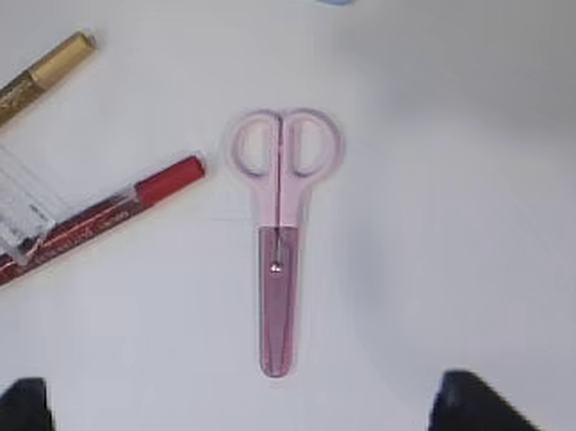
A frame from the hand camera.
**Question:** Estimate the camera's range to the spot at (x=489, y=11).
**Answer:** about 39.1 centimeters

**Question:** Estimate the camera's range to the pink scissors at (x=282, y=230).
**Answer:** about 40.5 centimeters

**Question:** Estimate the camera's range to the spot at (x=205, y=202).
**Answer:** about 42.0 centimeters

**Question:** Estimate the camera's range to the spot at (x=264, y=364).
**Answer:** about 40.5 centimeters

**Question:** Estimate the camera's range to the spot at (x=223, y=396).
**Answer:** about 41.1 centimeters

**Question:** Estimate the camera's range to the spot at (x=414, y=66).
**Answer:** about 39.8 centimeters

